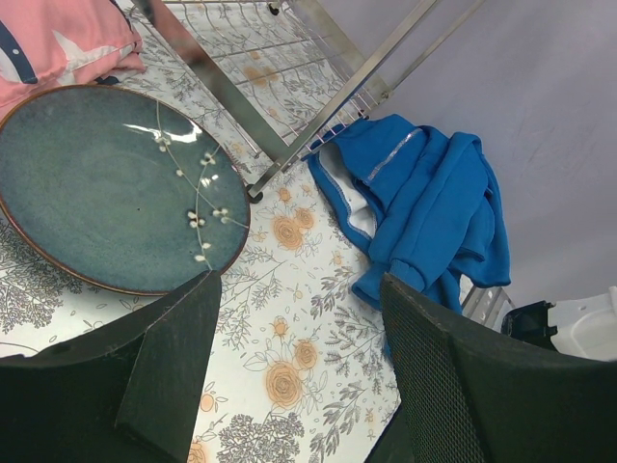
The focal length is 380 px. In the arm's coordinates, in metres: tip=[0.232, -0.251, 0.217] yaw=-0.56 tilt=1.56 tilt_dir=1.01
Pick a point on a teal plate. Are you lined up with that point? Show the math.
Teal plate: at (119, 188)
Where the gripper would land if lowered vertically: (134, 395)
Offset right in the image: about -0.064 m
Offset up in the image: about 0.159 m
Image right, in the arm's axes = (cos(yaw), sin(yaw)) = (cos(-0.56), sin(-0.56)) = (0.847, -0.531)
Image up, in the arm's axes = (-sin(yaw), cos(yaw)) = (0.531, 0.847)
Move = offset right * image right + offset up * image up = -0.064 * (0.847, -0.531) + 0.159 * (0.531, 0.847) = (0.030, 0.169) m
New position = tip + move = (0.232, -0.251) + (0.030, 0.169) = (0.262, -0.082) m
Distance to move = sqrt(0.030^2 + 0.169^2) = 0.172 m
Lined up (within 0.02 m)? 0.172 >= 0.02, so no
